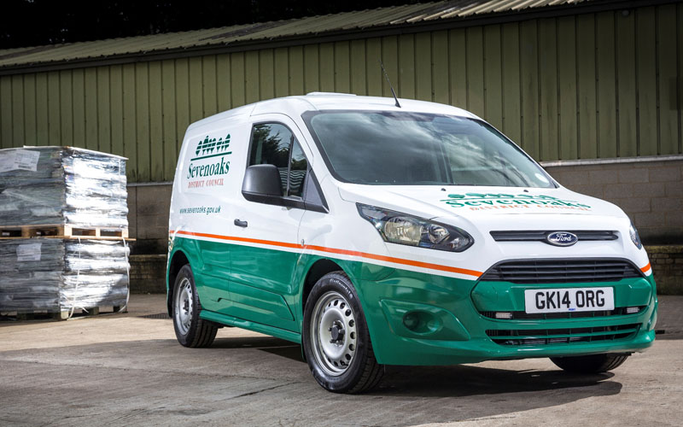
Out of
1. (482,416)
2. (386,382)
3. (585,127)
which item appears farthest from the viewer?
(585,127)

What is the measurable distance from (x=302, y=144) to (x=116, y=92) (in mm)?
13715

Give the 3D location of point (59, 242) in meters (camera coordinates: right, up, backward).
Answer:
(-3.67, -0.37, -12.38)

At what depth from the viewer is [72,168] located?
12.4m

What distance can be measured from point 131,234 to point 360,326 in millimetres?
13683

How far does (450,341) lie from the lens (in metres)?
5.70

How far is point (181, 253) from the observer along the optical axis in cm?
911

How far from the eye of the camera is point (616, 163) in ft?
50.8

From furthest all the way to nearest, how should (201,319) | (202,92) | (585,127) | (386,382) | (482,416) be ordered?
1. (202,92)
2. (585,127)
3. (201,319)
4. (386,382)
5. (482,416)

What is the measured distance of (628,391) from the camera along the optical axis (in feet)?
20.2

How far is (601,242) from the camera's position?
5.94 m

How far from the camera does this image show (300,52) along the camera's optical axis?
1830cm

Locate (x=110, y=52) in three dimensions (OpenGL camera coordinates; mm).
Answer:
(-4917, 3427, -20266)

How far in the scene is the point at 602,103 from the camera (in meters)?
15.8

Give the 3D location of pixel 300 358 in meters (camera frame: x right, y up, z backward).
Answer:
(-0.35, -1.24, -8.17)

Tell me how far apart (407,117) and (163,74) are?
508 inches

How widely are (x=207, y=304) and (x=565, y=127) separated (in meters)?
9.39

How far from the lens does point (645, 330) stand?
6.09 metres

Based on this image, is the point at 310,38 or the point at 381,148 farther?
the point at 310,38

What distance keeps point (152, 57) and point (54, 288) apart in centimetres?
820

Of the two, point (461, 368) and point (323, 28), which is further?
point (323, 28)

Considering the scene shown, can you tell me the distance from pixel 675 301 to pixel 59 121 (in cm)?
1305

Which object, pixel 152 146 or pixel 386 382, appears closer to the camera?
pixel 386 382
